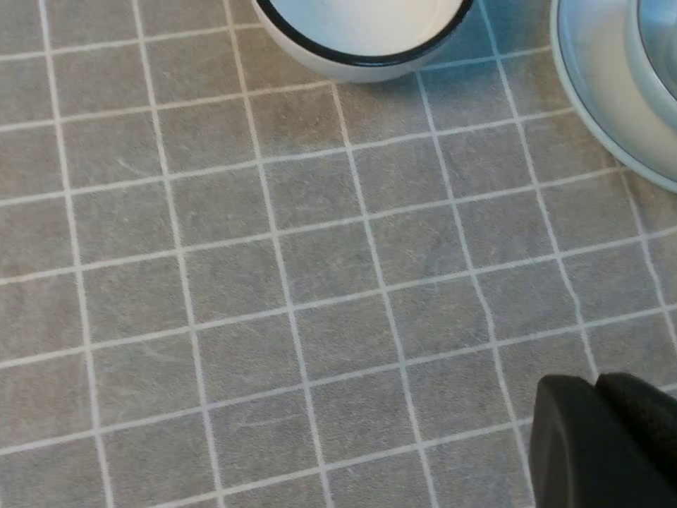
How far back from the lens is the point at [226, 92]? About 34.3 centimetres.
If I'm looking through this camera, how far away is the point at [118, 425]? The camera is 29.5 centimetres from the point at [118, 425].
How far back from the lens is the point at [354, 30]? The depth is 33.1 centimetres.
Measure the point at [118, 425] to the point at [17, 85], straight line. Just about 18.2 centimetres.
For this image, determine the depth of the point at [17, 85]. 33.1 centimetres from the camera.
Find the depth of the point at [113, 425]. I'd estimate 29.5 centimetres.
